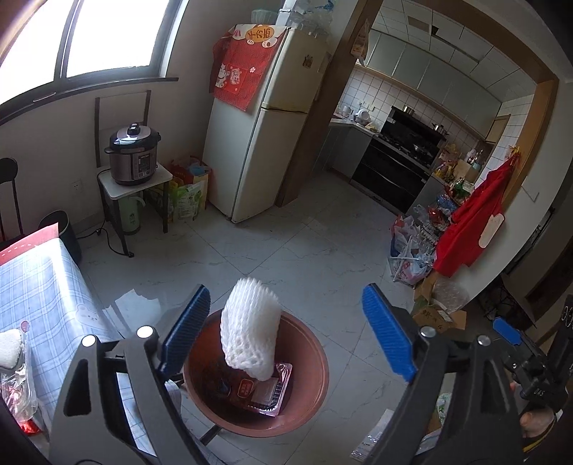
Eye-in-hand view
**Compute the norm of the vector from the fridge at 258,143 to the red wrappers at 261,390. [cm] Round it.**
120cm

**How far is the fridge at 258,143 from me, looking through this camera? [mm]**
1224mm

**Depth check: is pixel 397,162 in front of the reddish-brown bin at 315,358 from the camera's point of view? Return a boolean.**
False

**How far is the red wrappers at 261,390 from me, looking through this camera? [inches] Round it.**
16in

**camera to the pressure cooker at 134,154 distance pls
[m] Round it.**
0.80m

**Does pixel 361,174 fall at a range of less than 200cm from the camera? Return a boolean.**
False

